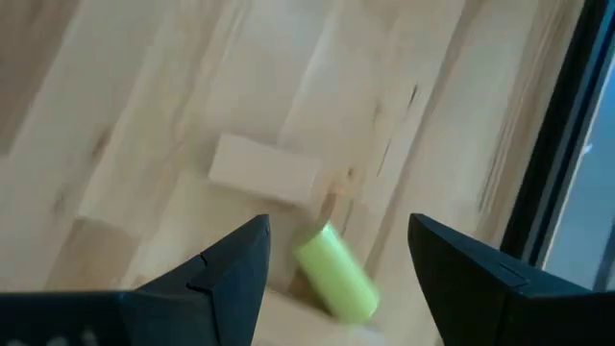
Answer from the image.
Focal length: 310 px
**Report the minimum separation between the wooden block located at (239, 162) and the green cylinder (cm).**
1.7

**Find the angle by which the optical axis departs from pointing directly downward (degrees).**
10

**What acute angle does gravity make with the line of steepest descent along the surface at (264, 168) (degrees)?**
88

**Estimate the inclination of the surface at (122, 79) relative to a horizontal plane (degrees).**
0

